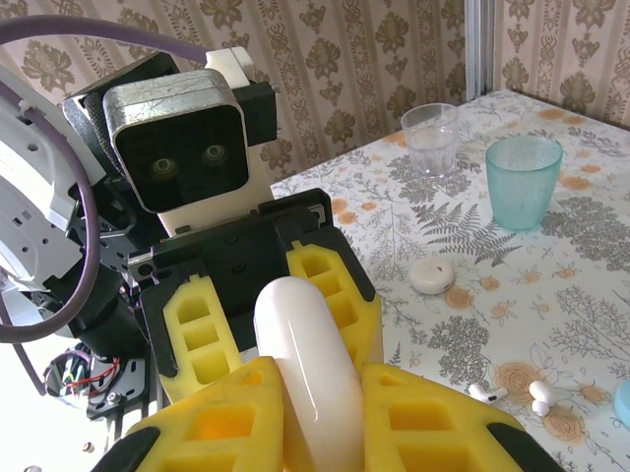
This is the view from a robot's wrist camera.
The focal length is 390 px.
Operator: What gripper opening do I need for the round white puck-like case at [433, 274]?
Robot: 4.9 centimetres
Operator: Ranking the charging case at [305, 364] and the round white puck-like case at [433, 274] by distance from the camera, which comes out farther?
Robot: The round white puck-like case
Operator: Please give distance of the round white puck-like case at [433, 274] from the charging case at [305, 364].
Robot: 36.8 centimetres
